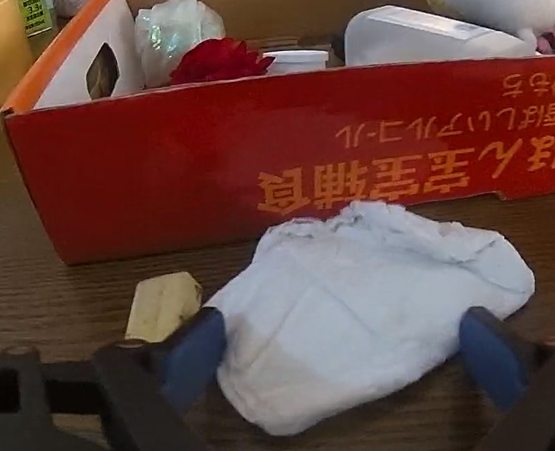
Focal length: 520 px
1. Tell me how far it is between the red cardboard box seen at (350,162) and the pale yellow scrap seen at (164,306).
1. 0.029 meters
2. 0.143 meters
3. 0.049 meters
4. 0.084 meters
4
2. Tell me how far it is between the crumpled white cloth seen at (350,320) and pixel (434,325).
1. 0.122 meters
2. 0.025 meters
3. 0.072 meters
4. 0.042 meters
2
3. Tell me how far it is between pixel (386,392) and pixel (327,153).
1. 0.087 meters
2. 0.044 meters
1
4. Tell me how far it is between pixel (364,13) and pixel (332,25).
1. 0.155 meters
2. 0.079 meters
1
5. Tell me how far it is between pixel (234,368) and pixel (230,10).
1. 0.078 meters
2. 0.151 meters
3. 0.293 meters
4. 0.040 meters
3
